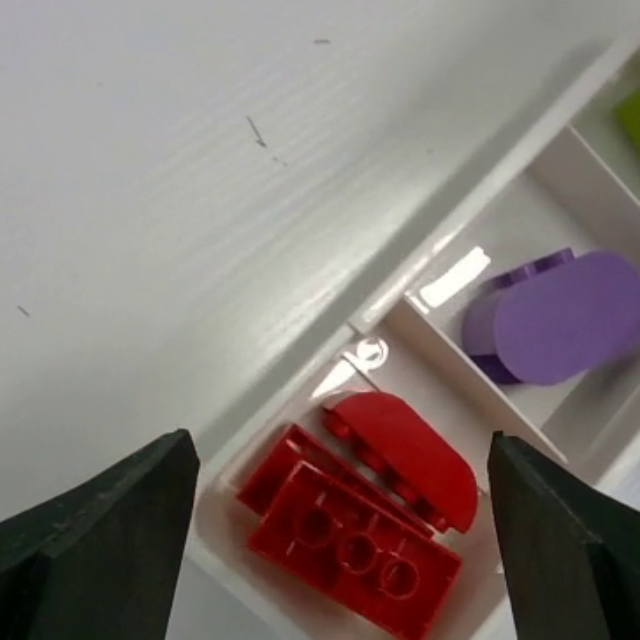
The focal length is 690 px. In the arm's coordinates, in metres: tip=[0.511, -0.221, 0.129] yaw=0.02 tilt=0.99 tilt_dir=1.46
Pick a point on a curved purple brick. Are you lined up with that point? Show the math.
Curved purple brick: pixel (568, 319)
Where the gripper would land if it went straight down: (302, 443)
Error right in the picture: about 0.093 m
Error up in the picture: about 0.042 m
Picture right, in the arm's axes = (cos(yaw), sin(yaw)) = (cos(0.02), sin(0.02)) = (1.000, 0.020)
Picture up, in the arm's axes = (-sin(yaw), cos(yaw)) = (-0.020, 1.000)
Move = error right * picture right + error up * picture up = 0.093 * (1.000, 0.020) + 0.042 * (-0.020, 1.000) = (0.092, 0.044) m
Goal = tip + move = (0.511, -0.221) + (0.092, 0.044) = (0.603, -0.177) m
Distance to move = sqrt(0.092^2 + 0.044^2) = 0.102 m
Lined up (within 0.02 m)? 0.102 >= 0.02, so no
